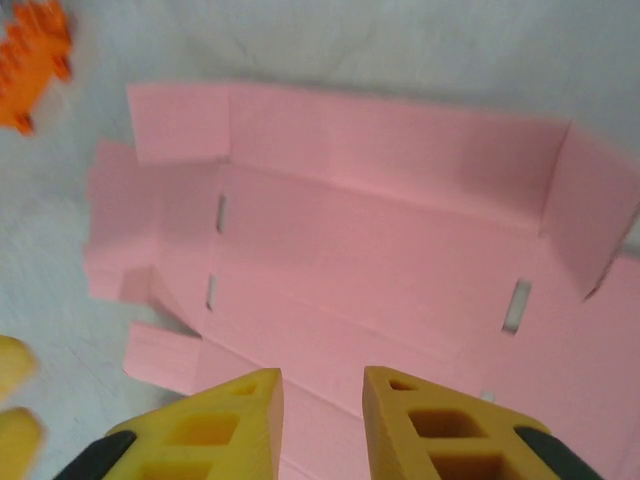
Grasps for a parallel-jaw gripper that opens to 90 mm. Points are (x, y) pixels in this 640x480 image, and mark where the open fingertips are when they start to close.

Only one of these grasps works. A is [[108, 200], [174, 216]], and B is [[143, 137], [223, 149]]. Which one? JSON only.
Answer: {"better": "B", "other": "misses"}

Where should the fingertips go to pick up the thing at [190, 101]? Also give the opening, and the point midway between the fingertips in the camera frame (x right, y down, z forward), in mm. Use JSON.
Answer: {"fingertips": [[162, 201], [204, 45]], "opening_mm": 83, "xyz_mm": [-68, -58, 201]}

